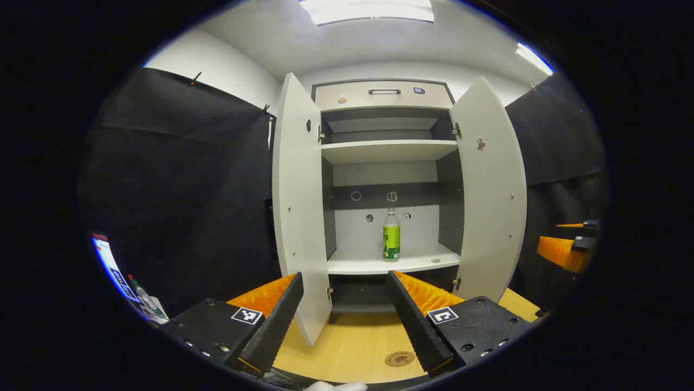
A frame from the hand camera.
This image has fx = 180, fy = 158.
Prompt: Estimate depth: the point at column 347, row 89. Give it in centimetres. Roughly is fine.
Response: Approximately 50cm

Prompt: If you measured straight from the point at column 275, row 215 to the point at column 350, row 140 with a ruler, what would you get? Give it in centimetres. Roughly is fine.
Response: Approximately 59cm

Prompt: Which is closer: the point at column 275, row 215, the point at column 271, row 130?
Response: The point at column 275, row 215

Prompt: What depth does the camera see the point at column 446, row 92 at? Give it in centimetres. Roughly is fine.
Response: Approximately 46cm

Prompt: Checking: how far is the point at column 350, row 140 from my camera right now? Give it in centimetres. Roughly is fine.
Response: Approximately 75cm

Prompt: Along the viewing direction, how far away is the point at column 424, row 201? Give it in centimetres. Roughly is fine.
Response: Approximately 73cm

